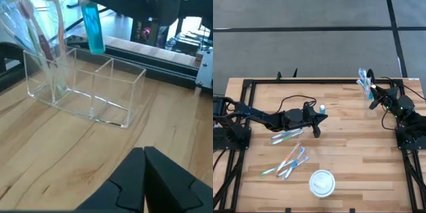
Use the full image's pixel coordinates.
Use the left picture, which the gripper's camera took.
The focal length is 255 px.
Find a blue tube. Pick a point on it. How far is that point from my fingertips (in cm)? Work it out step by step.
Where the fingertips would meet: at (145, 154), depth ≈ 11.0 cm
Blue tube: at (92, 27), depth ≈ 34.4 cm
Forward = object depth - fingertip depth = 34.4 - 11.0 = 23.4 cm
Right of the fingertips ≈ -5.1 cm
Down from the fingertips ≈ -13.1 cm
Distance = √(forward² + right² + down²) = √(23.4² + (-5.1)² + (-13.1)²) = 27.3 cm
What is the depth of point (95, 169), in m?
0.31
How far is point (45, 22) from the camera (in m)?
0.33
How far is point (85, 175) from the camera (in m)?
0.30
